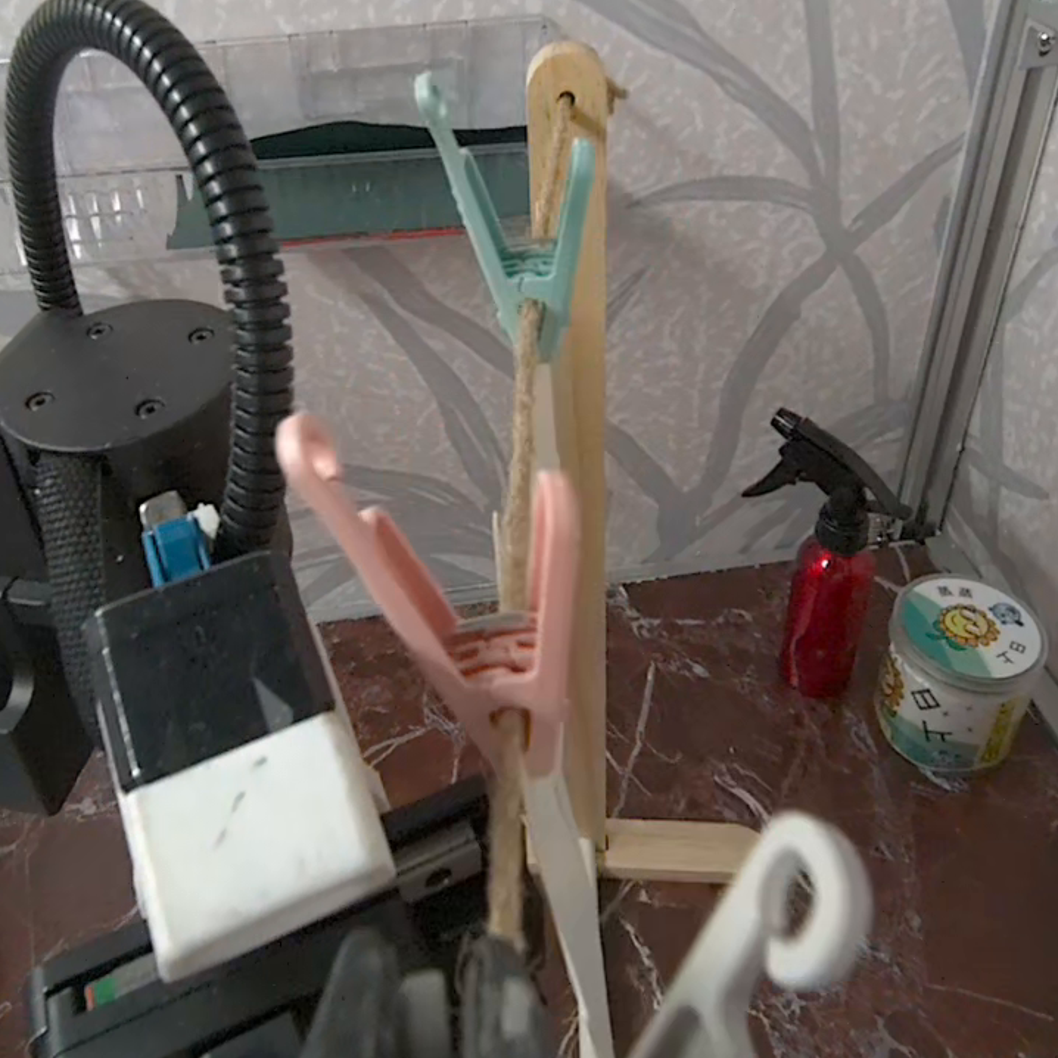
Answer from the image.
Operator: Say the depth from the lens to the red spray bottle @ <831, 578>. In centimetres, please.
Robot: 62.6
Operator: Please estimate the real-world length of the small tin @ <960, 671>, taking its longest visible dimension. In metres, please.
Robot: 0.113
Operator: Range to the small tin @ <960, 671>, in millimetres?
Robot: 583
